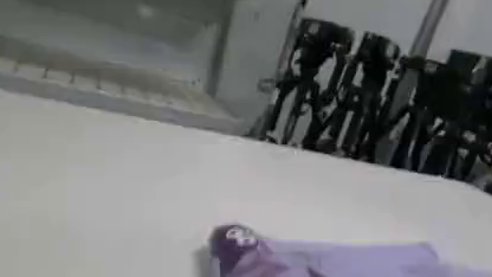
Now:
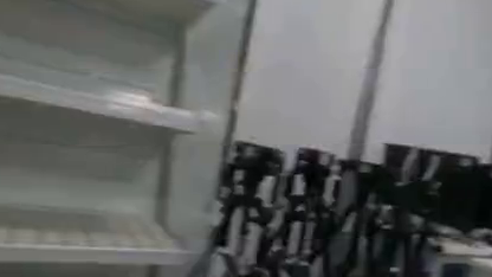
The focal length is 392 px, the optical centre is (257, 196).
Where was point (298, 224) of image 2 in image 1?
[352, 114]
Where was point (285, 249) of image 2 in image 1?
[334, 139]
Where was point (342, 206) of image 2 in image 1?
[395, 108]
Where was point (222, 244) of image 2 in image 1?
[272, 127]
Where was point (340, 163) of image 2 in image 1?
[402, 61]
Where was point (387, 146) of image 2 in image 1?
[454, 52]
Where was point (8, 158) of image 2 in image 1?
[66, 1]
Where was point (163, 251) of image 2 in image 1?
[216, 117]
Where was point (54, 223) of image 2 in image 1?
[110, 76]
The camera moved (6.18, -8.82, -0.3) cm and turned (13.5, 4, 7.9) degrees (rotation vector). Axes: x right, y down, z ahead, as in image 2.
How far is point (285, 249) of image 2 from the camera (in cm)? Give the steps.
Same point in image 1: (334, 139)
Lens distortion: small
Without the rotation = (334, 139) rotated by (-13.5, -4, -7.9) degrees = (303, 224)
Disparity in y = 224 - 249 = -25 px
Pixels from centre = 224 - 196 = 28 px
Depth = (focal length · move down - pixels from centre · move ahead) / disparity = (392 · (-8.82) - 28 · (-0.3)) / (-25) = (-3457.44 - (-8.4)) / (-25) = -3449.04 / (-25) = 138.0 cm
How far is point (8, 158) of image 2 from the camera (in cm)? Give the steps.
Same point in image 1: (66, 1)
Lens distortion: small
Without the rotation = (66, 1) rotated by (-13.5, -4, -7.9) degrees = (29, 128)
Disparity in y = 128 - 158 = -30 px
Pixels from centre = 128 - 196 = -68 px
Depth = (focal length · move down - pixels from centre · move ahead) / disparity = (392 · (-8.82) - (-68) · (-0.3)) / (-30) = (-3457.44 - 20.4) / (-30) = -3477.84 / (-30) = 115.9 cm
